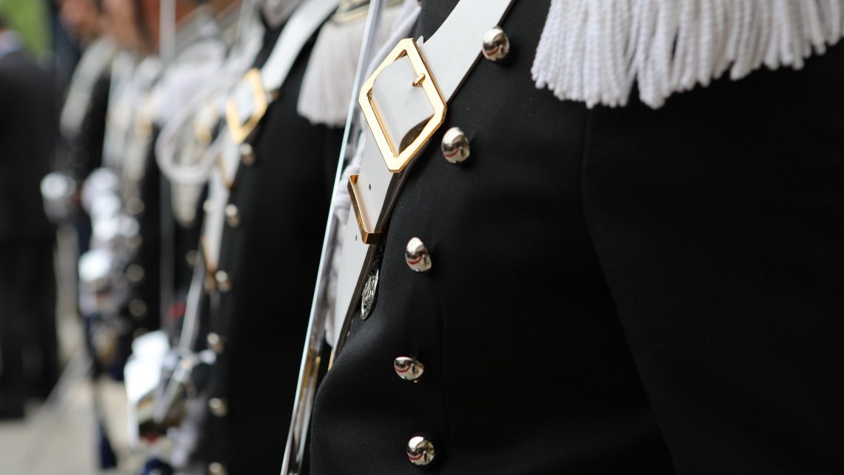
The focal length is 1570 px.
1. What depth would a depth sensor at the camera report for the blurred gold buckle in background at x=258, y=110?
I'd say 5.0 ft.
